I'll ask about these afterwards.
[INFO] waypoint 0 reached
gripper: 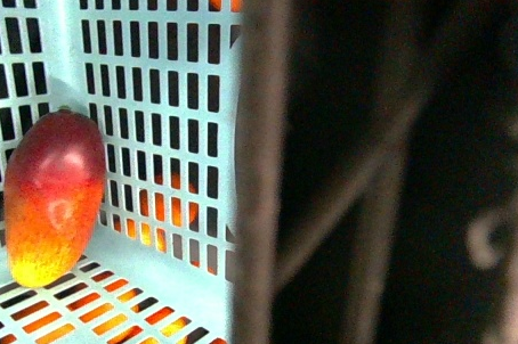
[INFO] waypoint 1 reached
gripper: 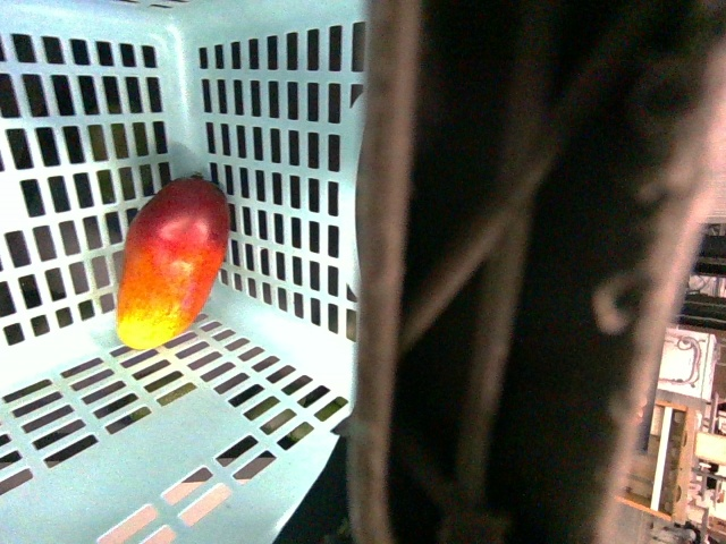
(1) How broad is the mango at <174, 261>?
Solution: ~5.6 centimetres
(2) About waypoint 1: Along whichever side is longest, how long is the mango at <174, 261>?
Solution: ~10.9 centimetres
